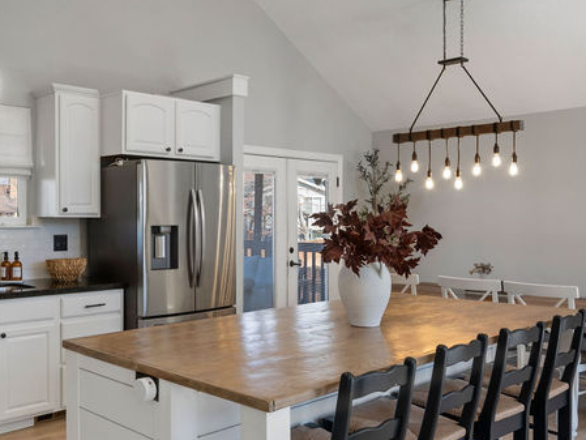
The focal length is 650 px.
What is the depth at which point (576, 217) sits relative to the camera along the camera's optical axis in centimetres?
637

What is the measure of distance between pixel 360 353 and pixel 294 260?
4.07m

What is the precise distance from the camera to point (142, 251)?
13.7ft

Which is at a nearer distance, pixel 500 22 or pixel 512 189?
pixel 500 22

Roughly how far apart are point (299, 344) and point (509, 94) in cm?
470

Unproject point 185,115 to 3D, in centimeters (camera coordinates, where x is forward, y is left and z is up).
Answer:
(468, 79, 77)

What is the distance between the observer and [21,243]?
428 cm

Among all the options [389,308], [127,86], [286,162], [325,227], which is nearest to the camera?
[325,227]

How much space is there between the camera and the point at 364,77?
6.68 meters

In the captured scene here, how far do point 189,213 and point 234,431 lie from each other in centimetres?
246

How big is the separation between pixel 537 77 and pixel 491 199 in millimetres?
1295

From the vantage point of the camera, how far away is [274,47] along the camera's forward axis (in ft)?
20.8

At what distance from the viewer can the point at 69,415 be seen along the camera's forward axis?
2360 mm

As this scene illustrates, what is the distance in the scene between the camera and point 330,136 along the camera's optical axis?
6942 millimetres

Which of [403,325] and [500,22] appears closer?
[403,325]

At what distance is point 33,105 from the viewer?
431 centimetres

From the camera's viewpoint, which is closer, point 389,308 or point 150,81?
point 389,308

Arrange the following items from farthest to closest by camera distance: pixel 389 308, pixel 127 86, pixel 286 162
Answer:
1. pixel 286 162
2. pixel 127 86
3. pixel 389 308

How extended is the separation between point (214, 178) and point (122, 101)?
879mm

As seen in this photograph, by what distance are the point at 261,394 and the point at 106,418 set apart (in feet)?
2.45

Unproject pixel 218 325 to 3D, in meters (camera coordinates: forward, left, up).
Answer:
(2.76, 0.33, -0.45)

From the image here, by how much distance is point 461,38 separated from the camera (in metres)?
5.78

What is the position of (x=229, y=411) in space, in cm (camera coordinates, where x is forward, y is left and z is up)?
(213, 22, -62)
